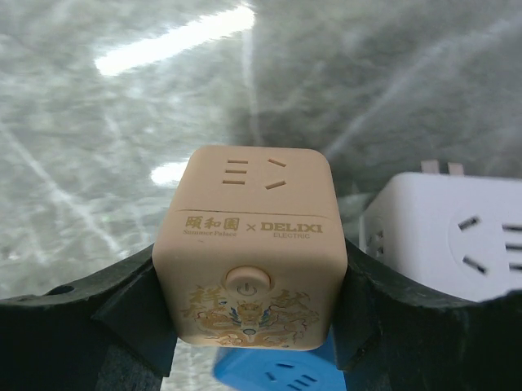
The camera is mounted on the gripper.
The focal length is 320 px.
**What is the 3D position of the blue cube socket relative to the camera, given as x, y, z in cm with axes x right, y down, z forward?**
(-1.0, 8.7, 15.6)

